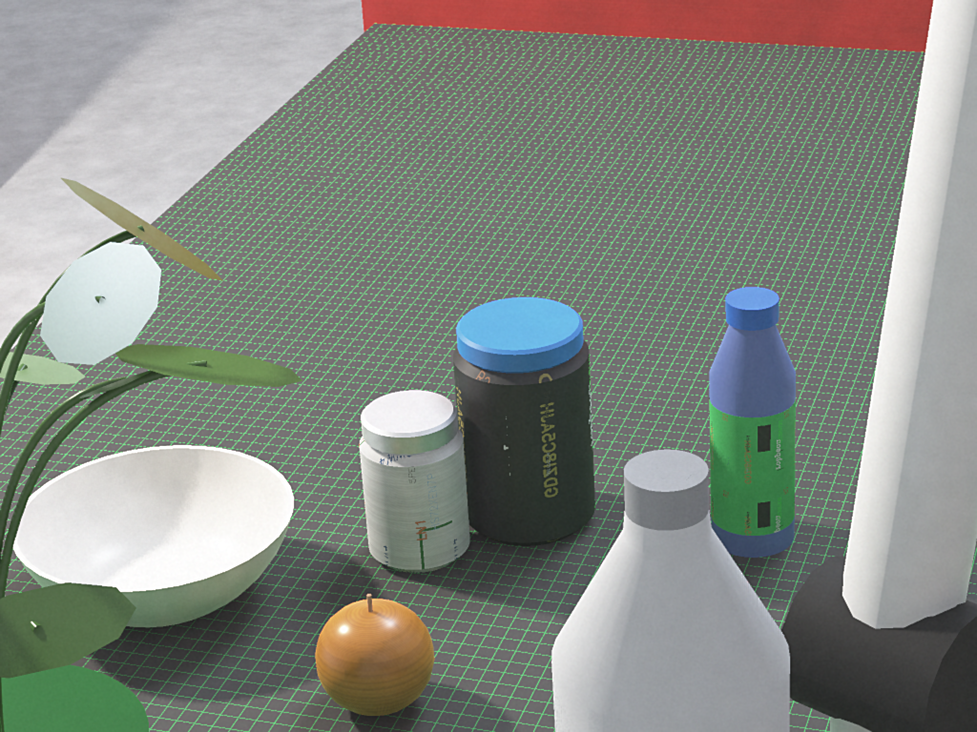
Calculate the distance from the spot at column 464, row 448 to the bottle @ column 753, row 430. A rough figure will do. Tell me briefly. 0.2 m or so.
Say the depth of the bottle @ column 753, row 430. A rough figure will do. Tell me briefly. Roughly 1.3 m from the viewpoint.
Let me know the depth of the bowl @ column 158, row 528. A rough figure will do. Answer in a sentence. It's about 1.4 m away.
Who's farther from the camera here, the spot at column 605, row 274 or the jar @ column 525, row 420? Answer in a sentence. The spot at column 605, row 274 lies farther out.
